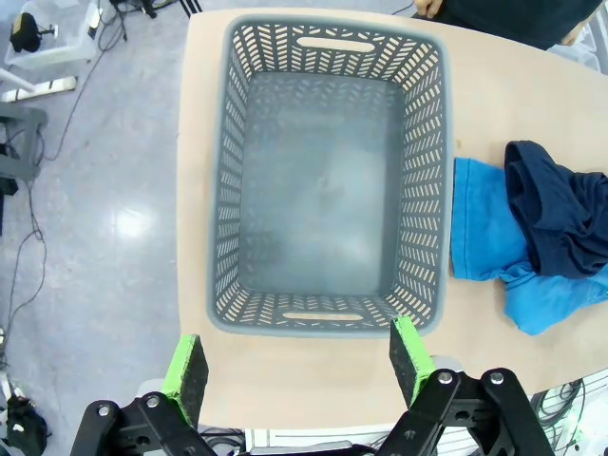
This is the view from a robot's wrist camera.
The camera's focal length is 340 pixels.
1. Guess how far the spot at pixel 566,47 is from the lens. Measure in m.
1.23 metres
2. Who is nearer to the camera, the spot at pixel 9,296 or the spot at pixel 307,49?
the spot at pixel 307,49
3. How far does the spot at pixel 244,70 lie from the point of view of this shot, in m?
0.37 metres
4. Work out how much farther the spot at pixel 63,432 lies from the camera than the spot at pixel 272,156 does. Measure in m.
0.90 metres
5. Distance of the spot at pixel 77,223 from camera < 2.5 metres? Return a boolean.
true
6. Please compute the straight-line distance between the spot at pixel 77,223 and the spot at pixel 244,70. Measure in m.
1.28 metres
